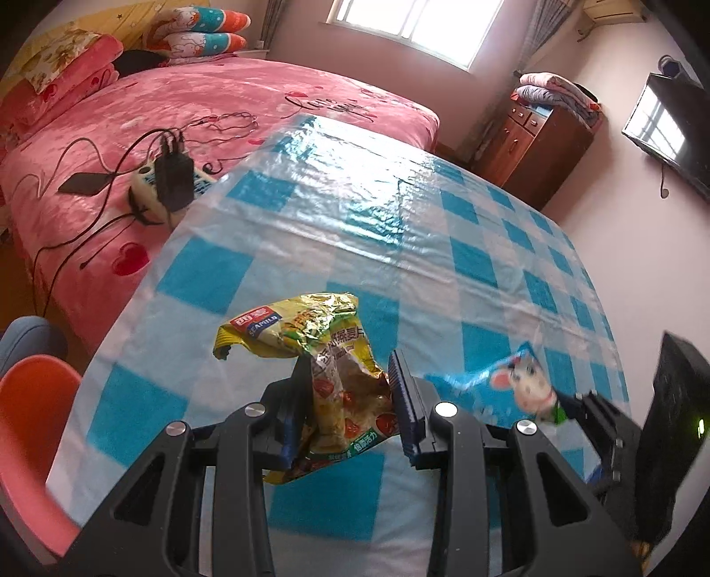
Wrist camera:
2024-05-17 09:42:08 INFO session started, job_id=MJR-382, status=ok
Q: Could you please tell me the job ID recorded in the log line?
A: The job ID recorded in the log line is MJR-382.
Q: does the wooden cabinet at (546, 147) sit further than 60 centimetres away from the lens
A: Yes.
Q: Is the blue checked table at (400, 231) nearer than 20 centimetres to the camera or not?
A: No.
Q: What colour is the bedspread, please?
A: Pink
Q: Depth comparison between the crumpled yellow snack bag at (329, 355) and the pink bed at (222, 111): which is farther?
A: The pink bed.
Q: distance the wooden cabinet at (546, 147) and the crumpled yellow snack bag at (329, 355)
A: About 167 centimetres.
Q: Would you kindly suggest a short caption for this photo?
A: Gripper holding a snack bag in a bedroom
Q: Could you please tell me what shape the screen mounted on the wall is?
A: Rectangular
